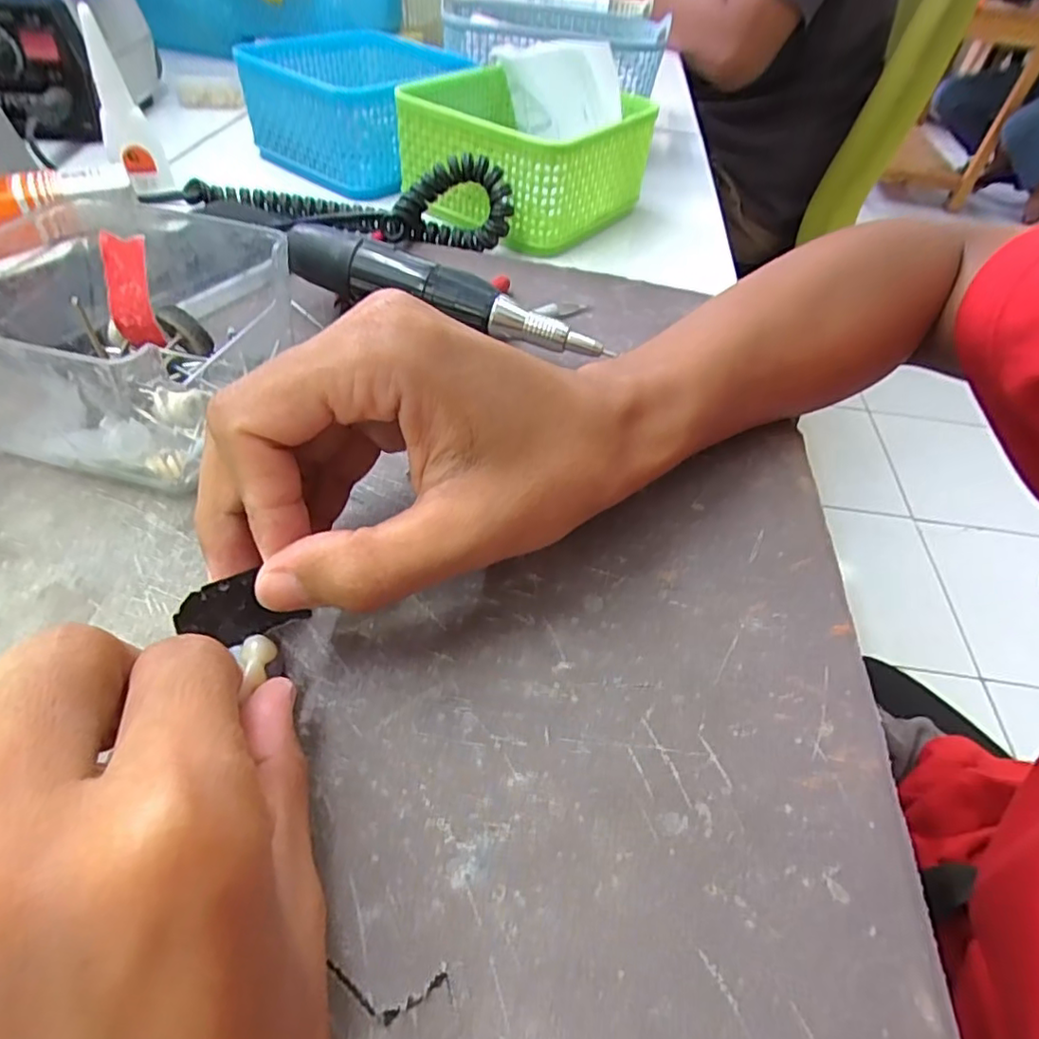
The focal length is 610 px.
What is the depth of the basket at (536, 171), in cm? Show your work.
Edges: (399, 154), (649, 154)
True size: about 16.6 cm
Size in pixels = 649 - 399 = 250 px
Depth = focal length * true size / size in pixels = 610 * 16.6 / 250 = 40.5 cm
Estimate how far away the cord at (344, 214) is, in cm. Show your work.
Edges: (142, 195), (510, 226)
True size: about 22.2 cm
Size in pixels = sqrt((510 - 142)^2 + (226 - 195)^2) = 369 px
Depth = focal length * true size / size in pixels = 610 * 22.2 / 369 = 36.7 cm
